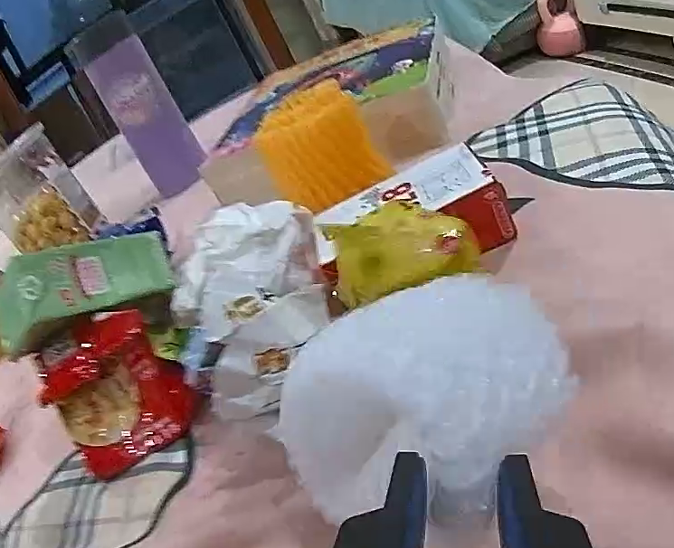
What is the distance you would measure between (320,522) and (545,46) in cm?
194.1

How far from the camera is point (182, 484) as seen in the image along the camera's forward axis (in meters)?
0.216

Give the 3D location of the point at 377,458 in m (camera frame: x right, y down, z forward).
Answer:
(0.009, 0.043, 0.126)

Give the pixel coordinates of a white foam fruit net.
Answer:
(436, 373)

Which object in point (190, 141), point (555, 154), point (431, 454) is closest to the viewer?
point (431, 454)

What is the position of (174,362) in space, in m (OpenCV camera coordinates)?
(-0.074, 0.038, 0.242)

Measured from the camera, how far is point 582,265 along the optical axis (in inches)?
7.91

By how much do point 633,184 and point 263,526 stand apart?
8.26 inches

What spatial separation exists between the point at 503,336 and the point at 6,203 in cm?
53.3

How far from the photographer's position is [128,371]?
0.777ft

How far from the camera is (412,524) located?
92 mm

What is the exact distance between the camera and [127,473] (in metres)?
0.240

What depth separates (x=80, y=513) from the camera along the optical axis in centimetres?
23.5

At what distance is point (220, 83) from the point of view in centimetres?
379.3

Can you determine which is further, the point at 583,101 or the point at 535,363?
the point at 583,101

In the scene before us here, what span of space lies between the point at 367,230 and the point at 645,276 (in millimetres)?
101

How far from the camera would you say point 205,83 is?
148.15 inches

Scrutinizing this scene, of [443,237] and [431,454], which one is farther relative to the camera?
[443,237]
